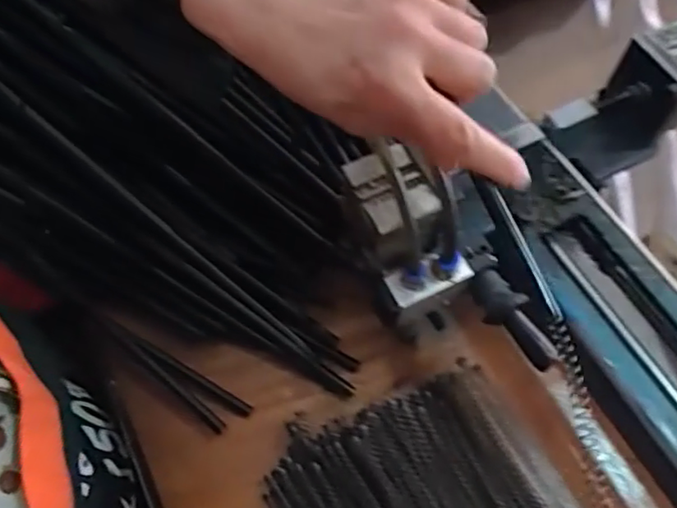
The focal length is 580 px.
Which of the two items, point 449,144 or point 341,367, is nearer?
point 449,144

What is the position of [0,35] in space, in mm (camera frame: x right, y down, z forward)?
(-286, -184, 492)

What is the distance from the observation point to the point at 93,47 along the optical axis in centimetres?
49.5

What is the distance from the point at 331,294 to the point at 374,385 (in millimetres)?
79

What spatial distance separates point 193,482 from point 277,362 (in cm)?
10.5

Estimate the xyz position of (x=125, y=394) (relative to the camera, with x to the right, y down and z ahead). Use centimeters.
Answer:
(-16.5, 10.9, 45.1)

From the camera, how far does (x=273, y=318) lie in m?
0.451

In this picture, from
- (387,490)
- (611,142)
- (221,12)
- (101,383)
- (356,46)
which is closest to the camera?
(356,46)

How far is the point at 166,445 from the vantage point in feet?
1.416

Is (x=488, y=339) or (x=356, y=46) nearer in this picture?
(x=356, y=46)

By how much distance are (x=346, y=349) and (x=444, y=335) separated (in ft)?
0.255

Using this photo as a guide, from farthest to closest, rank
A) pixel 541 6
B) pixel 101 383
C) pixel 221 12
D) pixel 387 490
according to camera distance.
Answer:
pixel 541 6, pixel 101 383, pixel 387 490, pixel 221 12

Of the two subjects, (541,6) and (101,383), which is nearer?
(101,383)

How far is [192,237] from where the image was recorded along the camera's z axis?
18.03 inches

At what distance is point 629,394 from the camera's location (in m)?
0.364

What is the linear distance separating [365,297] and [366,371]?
59 millimetres

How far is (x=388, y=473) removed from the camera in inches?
15.03

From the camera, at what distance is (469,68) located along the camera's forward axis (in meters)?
0.271

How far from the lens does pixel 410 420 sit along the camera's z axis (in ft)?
1.308

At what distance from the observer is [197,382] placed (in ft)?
1.450

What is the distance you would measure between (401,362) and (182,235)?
198 mm

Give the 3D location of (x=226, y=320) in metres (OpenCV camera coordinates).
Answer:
(-0.087, 0.051, 0.452)

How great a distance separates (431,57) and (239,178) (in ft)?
0.800
